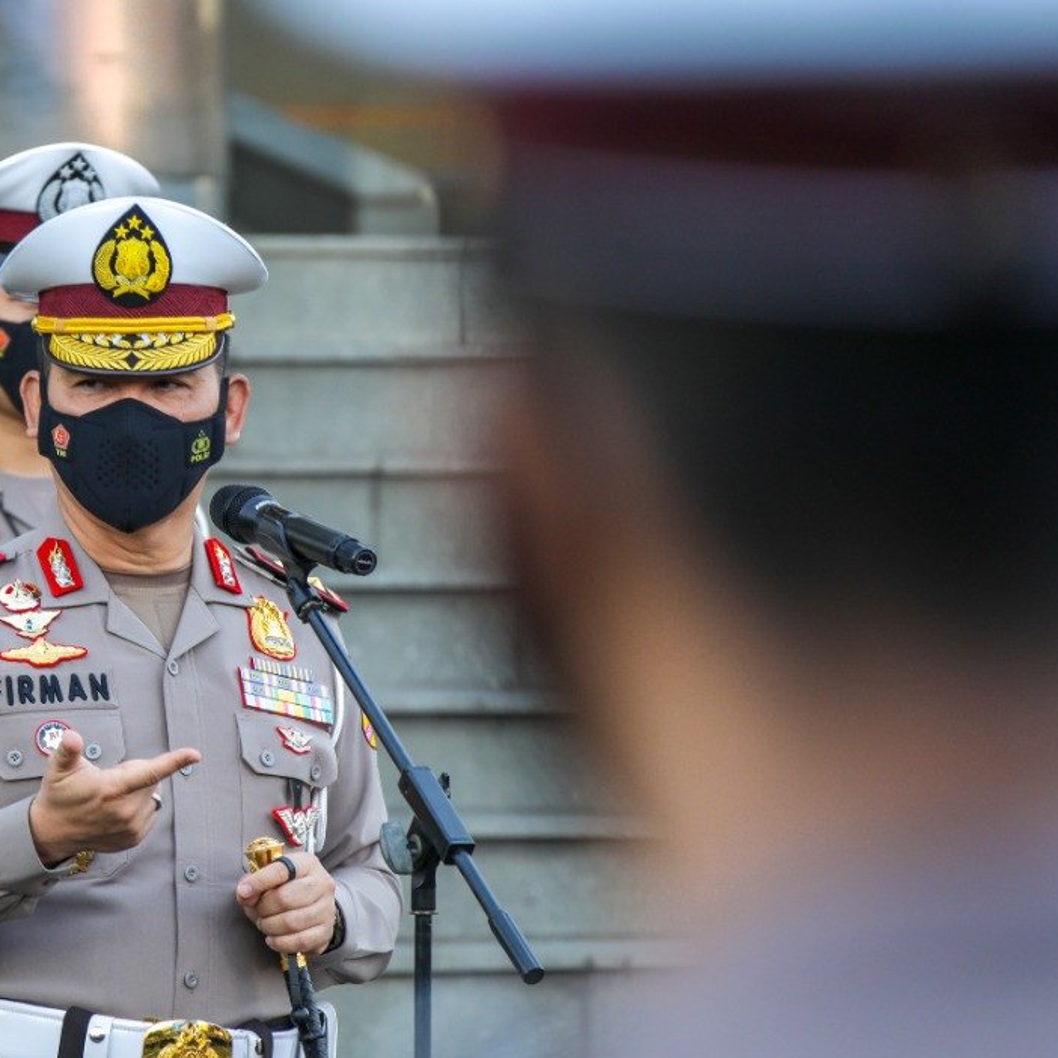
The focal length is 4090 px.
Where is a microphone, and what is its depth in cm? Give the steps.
Pixel: (287, 532)
Endpoints: (211, 501), (374, 567)
Size in the image = √((374 - 211)² + (567 - 501)²) = 176 px
Real size ≈ 15.1 cm
Distance from the camera = focal length × real size / size in the image = 4090 × 15.1 / 176 = 350.9 cm
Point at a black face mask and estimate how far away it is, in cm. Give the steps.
Pixel: (131, 457)
Endpoints: (41, 452), (220, 457)
Size in the image = √((220 - 41)² + (457 - 452)²) = 179 px
Real size ≈ 15.8 cm
Distance from the camera = focal length × real size / size in the image = 4090 × 15.8 / 179 = 361.0 cm
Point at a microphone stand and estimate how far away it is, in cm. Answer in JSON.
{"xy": [416, 849], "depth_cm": 354.7}
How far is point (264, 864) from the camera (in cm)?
353.6
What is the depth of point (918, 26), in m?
1.94
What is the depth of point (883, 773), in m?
2.04
